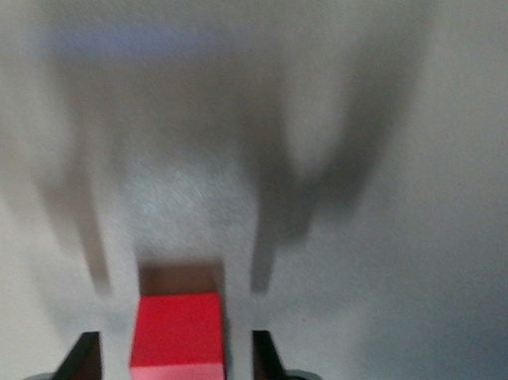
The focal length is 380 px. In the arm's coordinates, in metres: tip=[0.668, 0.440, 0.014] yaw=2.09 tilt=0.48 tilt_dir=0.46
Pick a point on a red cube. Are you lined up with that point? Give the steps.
Red cube: at (177, 369)
Where the gripper would land: (176, 346)
Gap right in the image ≈ 0.003 m
Gap up in the image ≈ 0.013 m (as if seen from straight overhead; perspective puts the point's pixel below the landing spot)
Image right, in the arm's axes = (cos(yaw), sin(yaw)) = (cos(2.09), sin(2.09)) = (-0.496, 0.868)
Image up, in the arm's axes = (-sin(yaw), cos(yaw)) = (-0.868, -0.496)
Move = gap right × image right + gap up × image up = 0.003 × (-0.496, 0.868) + 0.013 × (-0.868, -0.496) = (-0.013, -0.004) m
New position = tip + move = (0.668, 0.440) + (-0.013, -0.004) = (0.655, 0.436) m
Length of the move = √((-0.013)² + (-0.004)²) = 0.014 m
Lined up (within 0.02 m)? 0.014 < 0.02, so yes
